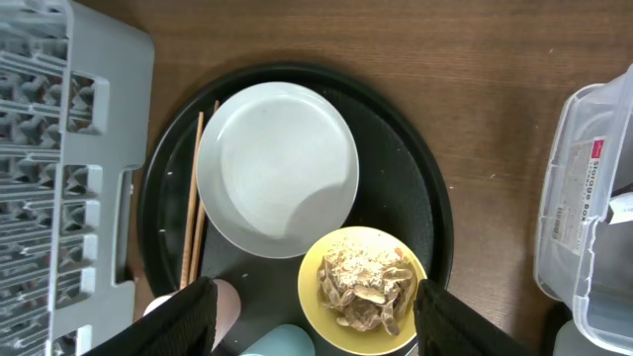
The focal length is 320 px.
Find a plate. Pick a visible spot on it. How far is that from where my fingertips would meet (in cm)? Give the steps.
Where the fingertips would meet: pixel (313, 295), depth ≈ 9.5 cm
Plate: pixel (278, 161), depth ≈ 35.9 cm
Forward = object depth - fingertip depth = 35.9 - 9.5 = 26.4 cm
Right of the fingertips ≈ -3.9 cm
Down from the fingertips ≈ -5.3 cm
Distance = √(forward² + right² + down²) = √(26.4² + (-3.9)² + (-5.3)²) = 27.2 cm
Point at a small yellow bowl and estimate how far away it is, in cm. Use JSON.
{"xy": [372, 342], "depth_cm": 29.6}
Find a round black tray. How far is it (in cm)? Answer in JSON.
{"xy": [401, 204], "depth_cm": 32.4}
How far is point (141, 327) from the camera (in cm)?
6.4
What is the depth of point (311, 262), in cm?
31.2
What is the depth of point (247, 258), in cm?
37.5
